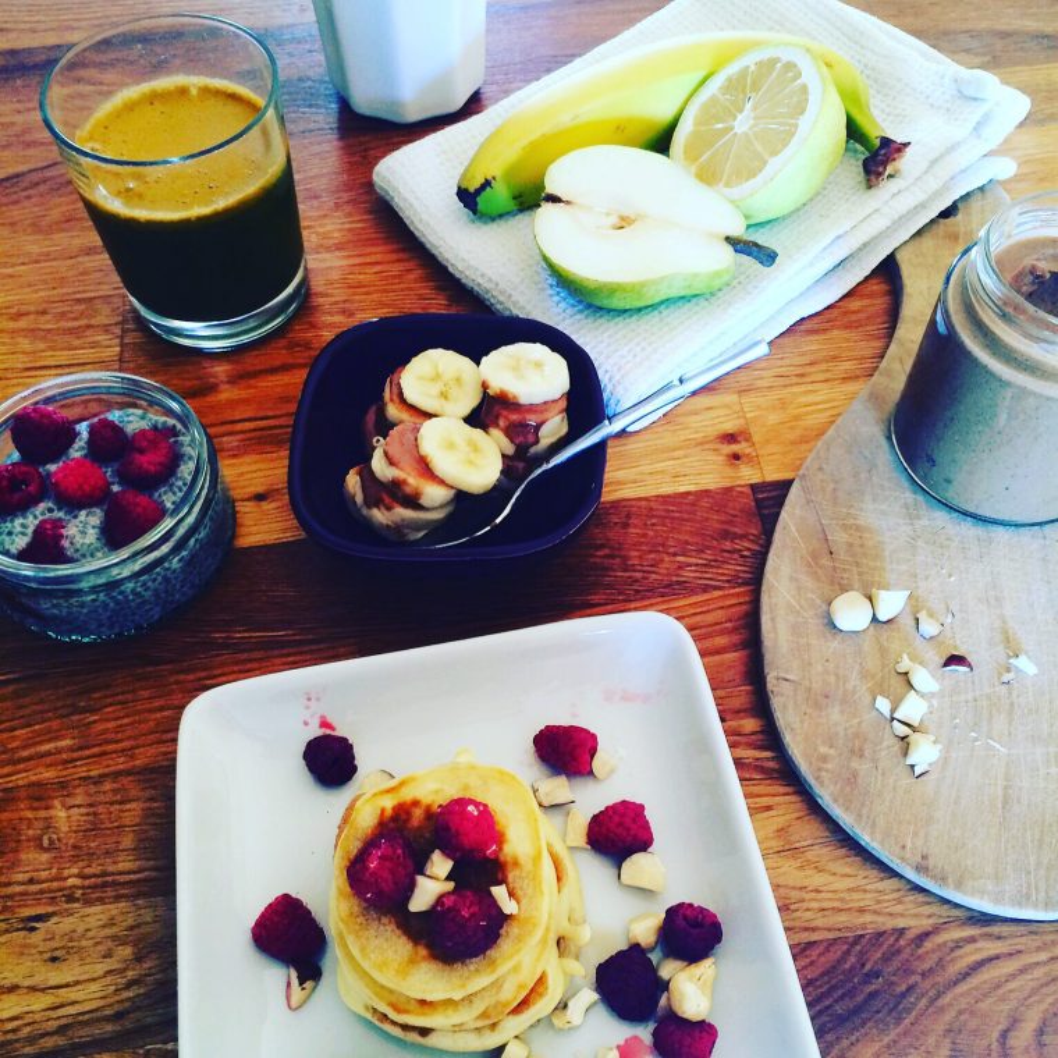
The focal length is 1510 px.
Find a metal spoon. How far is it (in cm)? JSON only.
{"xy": [581, 444], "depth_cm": 50.4}
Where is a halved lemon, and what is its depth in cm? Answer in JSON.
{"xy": [763, 131], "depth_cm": 57.0}
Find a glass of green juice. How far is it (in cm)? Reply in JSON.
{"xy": [185, 173], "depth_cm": 50.8}
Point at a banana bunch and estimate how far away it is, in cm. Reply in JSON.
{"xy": [639, 113], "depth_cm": 58.6}
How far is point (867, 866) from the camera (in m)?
0.471
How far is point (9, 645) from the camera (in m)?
0.505
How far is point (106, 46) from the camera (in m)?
0.540
